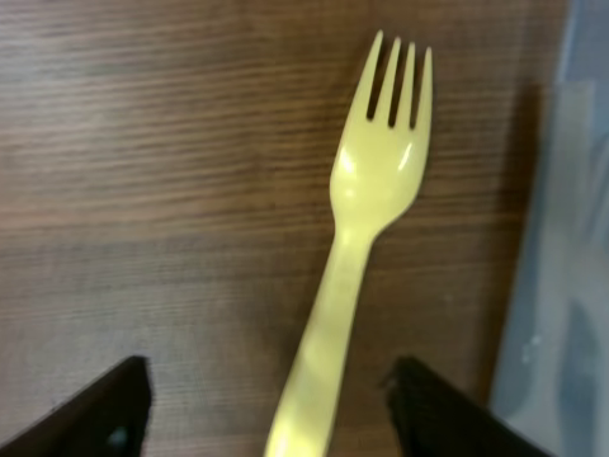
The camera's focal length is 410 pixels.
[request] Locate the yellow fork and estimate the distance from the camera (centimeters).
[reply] (x=358, y=254), 12.7 centimeters
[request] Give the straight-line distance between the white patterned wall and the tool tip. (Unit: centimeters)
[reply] Not found.
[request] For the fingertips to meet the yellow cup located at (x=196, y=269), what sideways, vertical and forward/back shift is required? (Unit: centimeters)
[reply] No yellow cup in view.
